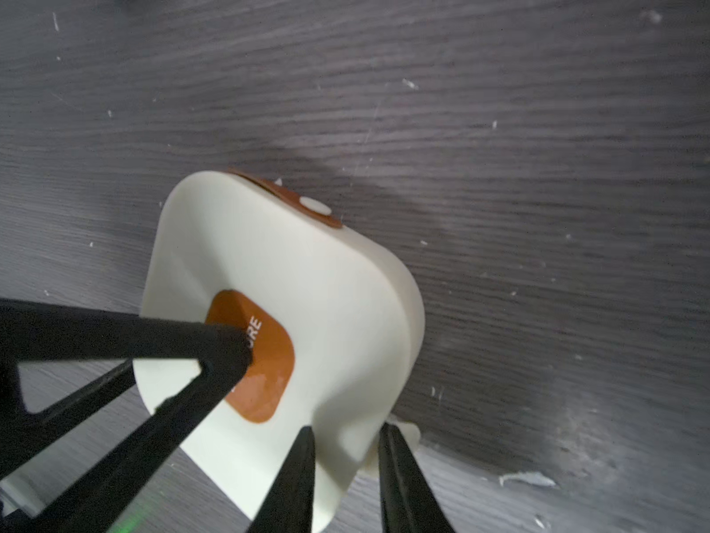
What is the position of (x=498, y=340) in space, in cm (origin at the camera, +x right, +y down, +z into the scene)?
(4.7, 2.3, 9.7)

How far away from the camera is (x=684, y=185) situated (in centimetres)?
7.4

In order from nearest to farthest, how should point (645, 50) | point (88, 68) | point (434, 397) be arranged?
point (645, 50), point (434, 397), point (88, 68)

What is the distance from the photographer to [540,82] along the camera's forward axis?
84 millimetres

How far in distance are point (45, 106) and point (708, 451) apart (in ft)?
1.09

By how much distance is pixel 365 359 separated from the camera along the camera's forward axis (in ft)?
0.29

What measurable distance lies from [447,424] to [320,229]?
7.9cm

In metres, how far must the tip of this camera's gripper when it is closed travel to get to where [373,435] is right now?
0.006

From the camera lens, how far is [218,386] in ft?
0.31

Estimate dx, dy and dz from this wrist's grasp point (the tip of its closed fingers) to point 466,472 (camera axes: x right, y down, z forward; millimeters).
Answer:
(38, 18, 11)

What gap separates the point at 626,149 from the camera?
0.257ft

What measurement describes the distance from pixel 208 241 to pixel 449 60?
0.10 m

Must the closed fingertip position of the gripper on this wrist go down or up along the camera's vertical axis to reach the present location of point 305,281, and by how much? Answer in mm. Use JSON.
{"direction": "up", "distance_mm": 47}

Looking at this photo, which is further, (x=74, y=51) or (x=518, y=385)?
(x=74, y=51)

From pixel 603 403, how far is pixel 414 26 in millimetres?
123

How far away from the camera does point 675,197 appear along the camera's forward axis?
0.247ft

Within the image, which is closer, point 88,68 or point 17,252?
point 88,68

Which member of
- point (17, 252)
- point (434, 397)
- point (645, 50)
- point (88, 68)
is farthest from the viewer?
point (17, 252)

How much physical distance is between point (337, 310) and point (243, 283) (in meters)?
0.04

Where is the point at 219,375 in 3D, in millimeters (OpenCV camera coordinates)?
(-42, 32, 93)

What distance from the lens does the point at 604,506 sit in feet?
0.29

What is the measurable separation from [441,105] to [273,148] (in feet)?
0.22

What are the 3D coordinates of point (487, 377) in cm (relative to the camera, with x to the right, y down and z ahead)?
(4.5, 3.5, 10.0)

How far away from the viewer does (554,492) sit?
95 mm

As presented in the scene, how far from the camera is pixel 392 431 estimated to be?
90mm

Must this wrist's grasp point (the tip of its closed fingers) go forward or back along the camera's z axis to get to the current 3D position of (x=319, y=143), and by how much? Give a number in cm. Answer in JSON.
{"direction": "forward", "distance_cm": 1.9}

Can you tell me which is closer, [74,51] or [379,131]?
[379,131]
